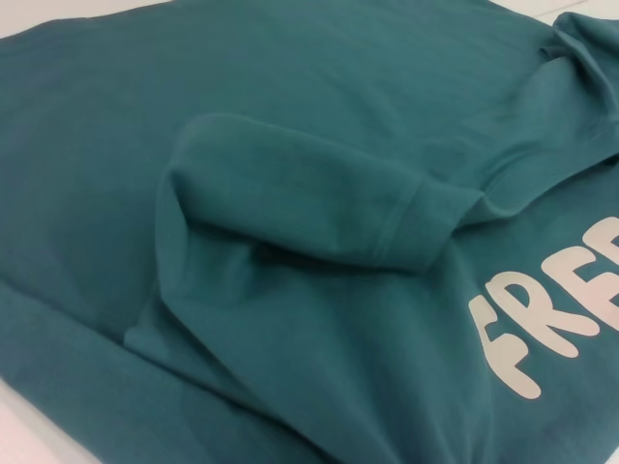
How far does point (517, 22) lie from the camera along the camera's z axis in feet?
1.73

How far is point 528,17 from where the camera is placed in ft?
1.77

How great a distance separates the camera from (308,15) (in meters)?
0.49

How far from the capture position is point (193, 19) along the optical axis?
46.0 cm
